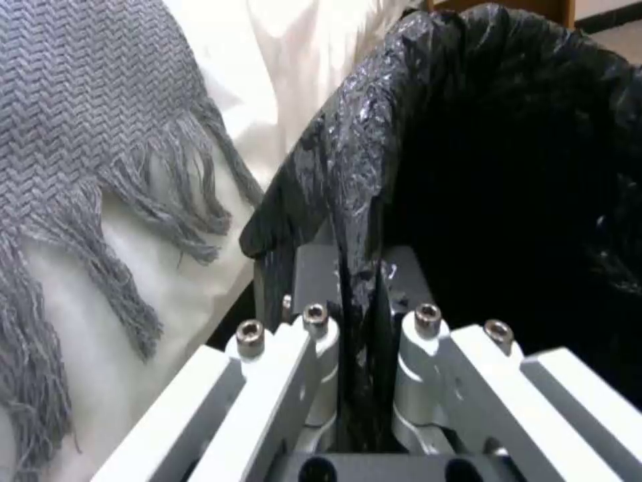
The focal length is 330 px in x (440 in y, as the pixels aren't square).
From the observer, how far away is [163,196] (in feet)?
0.830

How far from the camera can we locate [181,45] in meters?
0.281

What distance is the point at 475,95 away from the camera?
0.159m

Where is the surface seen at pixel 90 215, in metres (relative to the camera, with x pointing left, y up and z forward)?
(0.149, 0.012, 0.211)

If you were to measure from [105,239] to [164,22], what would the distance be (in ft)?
0.485

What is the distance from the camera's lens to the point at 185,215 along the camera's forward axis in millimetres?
267

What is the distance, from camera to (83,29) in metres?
0.227

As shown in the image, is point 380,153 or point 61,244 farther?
point 61,244

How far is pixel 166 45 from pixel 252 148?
10.0cm

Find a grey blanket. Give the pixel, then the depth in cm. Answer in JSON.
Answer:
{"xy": [100, 134], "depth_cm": 22.3}

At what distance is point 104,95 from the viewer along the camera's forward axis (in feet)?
0.755

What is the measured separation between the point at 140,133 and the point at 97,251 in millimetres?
74

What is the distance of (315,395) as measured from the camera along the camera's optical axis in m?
0.084

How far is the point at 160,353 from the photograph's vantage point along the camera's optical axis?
0.803 feet

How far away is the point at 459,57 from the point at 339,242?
8.8 centimetres

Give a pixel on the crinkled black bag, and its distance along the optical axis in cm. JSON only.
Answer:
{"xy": [364, 175], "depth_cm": 10.5}

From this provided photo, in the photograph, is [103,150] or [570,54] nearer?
[570,54]

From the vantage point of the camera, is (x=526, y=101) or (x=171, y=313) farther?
(x=171, y=313)

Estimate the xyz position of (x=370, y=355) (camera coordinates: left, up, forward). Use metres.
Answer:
(-0.016, -0.027, 0.102)
